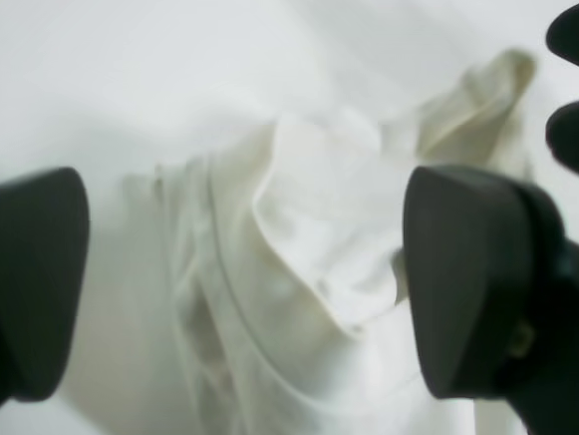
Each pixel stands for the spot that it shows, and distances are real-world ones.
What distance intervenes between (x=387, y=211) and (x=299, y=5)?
0.129m

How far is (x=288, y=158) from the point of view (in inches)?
10.33

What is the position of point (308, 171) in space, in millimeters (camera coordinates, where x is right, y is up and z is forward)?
(9, 22, 264)

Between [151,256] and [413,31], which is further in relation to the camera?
[413,31]

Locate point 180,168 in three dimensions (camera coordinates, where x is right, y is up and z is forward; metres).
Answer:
(-0.050, 0.022, 0.246)

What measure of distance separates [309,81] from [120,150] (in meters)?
0.109

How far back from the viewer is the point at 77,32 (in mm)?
252

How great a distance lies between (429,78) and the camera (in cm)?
32.2

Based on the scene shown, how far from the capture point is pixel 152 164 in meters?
0.242

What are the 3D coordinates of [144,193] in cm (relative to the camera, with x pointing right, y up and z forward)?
(-6.4, 1.1, 23.5)

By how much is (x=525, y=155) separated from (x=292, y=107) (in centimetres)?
14.6

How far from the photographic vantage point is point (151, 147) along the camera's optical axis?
0.802 ft

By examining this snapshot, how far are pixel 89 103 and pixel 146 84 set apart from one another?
0.029 m

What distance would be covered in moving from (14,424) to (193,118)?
0.150 metres

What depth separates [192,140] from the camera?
25.3 cm

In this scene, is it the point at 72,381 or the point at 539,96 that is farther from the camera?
the point at 539,96

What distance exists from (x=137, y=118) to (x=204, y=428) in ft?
0.456

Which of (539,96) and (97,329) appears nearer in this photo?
(97,329)

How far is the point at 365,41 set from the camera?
316 mm

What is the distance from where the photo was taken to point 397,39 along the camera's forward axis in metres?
0.326

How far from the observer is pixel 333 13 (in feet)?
1.034
